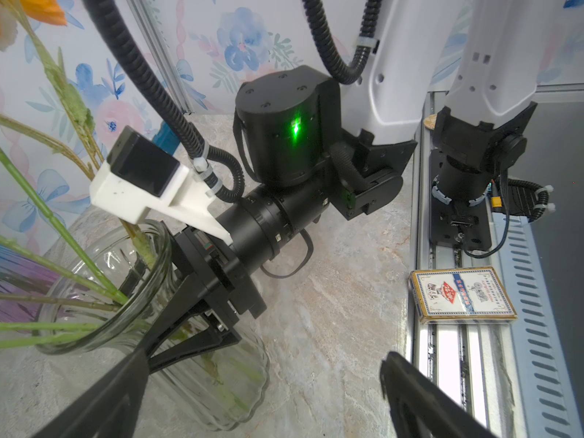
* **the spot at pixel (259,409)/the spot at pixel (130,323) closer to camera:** spot at pixel (130,323)
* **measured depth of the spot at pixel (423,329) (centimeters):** 31.9
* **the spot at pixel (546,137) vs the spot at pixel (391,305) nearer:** spot at pixel (391,305)
